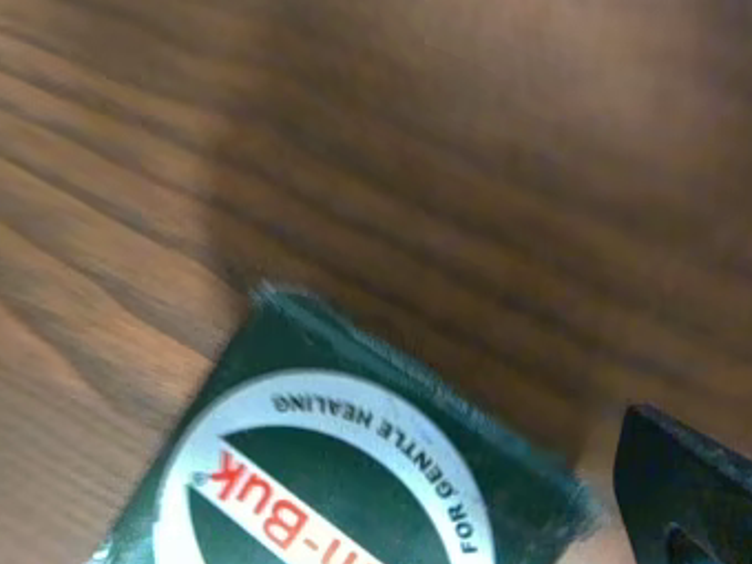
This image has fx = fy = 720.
**Sighting down the gripper, is the dark green packet within 0.04 m of that line?**
yes

**how far forward must the claw go to be level with the dark green packet
Give it in m. Digits only.**
0.014

